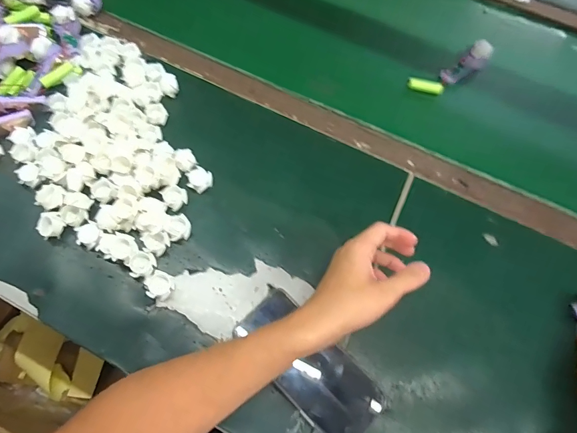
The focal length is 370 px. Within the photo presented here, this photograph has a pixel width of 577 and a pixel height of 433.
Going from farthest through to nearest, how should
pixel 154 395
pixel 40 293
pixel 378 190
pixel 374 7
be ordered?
pixel 374 7 → pixel 378 190 → pixel 40 293 → pixel 154 395

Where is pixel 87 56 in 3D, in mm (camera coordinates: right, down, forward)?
(-295, -234, 509)

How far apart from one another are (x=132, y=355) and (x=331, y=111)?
0.43 m

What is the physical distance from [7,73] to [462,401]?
71.3 cm

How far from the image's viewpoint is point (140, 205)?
0.43m

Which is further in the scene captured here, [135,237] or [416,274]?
[135,237]

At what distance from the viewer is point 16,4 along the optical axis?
497 millimetres

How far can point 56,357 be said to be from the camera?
2.832ft

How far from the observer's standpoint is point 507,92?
679 millimetres

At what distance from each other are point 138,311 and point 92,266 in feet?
0.27

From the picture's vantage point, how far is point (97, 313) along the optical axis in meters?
0.40

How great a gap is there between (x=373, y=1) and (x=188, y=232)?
58.4cm

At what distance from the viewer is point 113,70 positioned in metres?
0.53

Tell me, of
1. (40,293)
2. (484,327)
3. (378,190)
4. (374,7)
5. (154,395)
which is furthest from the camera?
(374,7)

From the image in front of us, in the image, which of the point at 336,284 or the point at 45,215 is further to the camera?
the point at 45,215

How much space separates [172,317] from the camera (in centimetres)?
41.4

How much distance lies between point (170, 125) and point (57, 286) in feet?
0.85

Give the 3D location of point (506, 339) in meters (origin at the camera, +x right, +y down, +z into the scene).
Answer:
(0.252, 0.146, 0.478)

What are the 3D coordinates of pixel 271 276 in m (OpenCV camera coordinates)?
(-0.023, 0.073, 0.456)

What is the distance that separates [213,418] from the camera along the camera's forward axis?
344mm

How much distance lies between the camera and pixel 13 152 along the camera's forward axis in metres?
0.44

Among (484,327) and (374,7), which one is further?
(374,7)

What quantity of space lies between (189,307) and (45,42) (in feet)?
1.41
